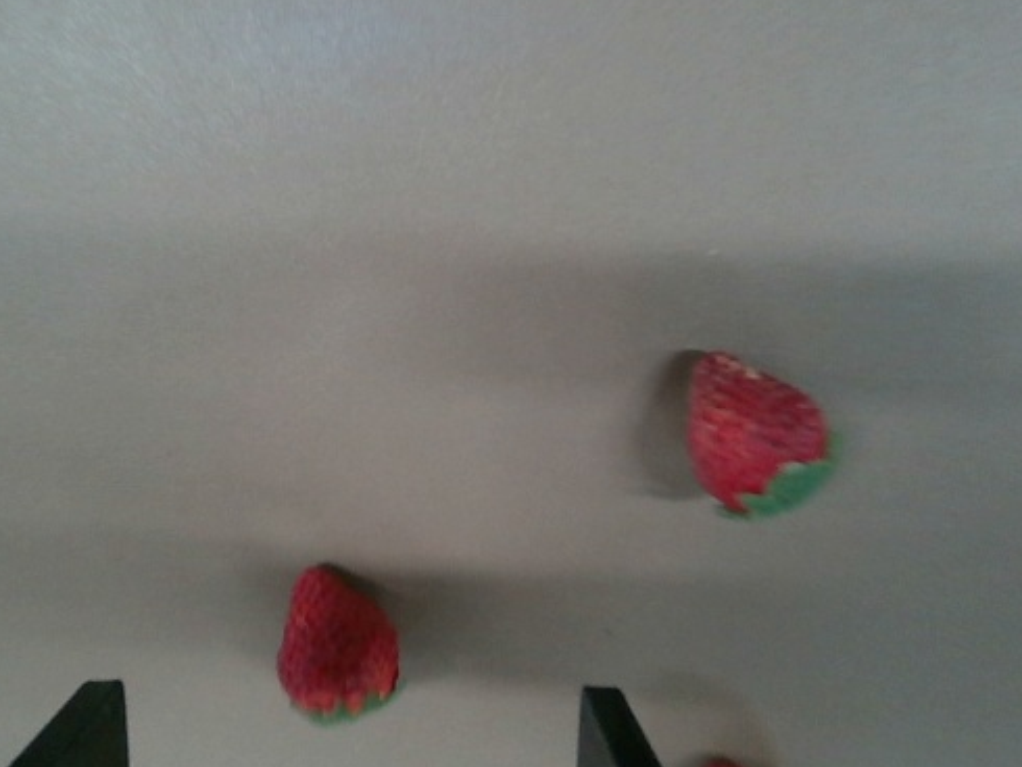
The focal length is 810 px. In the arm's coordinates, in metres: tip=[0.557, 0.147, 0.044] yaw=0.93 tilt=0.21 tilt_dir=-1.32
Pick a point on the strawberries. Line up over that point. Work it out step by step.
Strawberries: at (338, 642)
Spot straight below the gripper: (397, 581)
Offset right in the image ≈ -0.013 m
Offset up in the image ≈ -0.008 m
Image right, in the arm's axes = (cos(yaw), sin(yaw)) = (cos(0.93), sin(0.93)) = (0.598, 0.802)
Image up, in the arm's axes = (-sin(yaw), cos(yaw)) = (-0.802, 0.598)
Move = offset right × image right + offset up × image up = -0.013 × (0.598, 0.802) + (-0.008) × (-0.802, 0.598) = (-0.001, -0.015) m
New position = tip + move = (0.557, 0.147) + (-0.001, -0.015) = (0.556, 0.132) m
Length of the move = √((-0.001)² + (-0.015)²) = 0.015 m
Lined up to begin with (within 0.02 m)? 0.015 < 0.02, so yes
